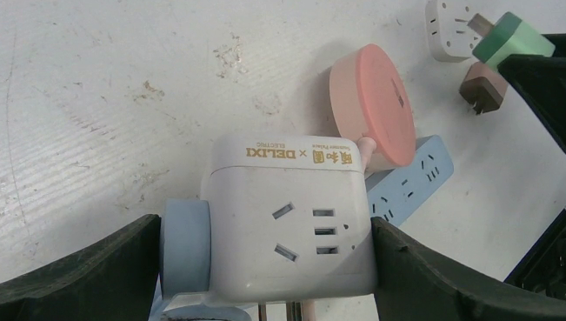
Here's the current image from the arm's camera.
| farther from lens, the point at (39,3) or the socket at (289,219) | the point at (39,3) |
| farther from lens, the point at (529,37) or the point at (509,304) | the point at (529,37) |
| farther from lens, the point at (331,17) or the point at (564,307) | the point at (331,17) |
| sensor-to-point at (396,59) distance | 15 in |
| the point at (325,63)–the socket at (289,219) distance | 10 in |
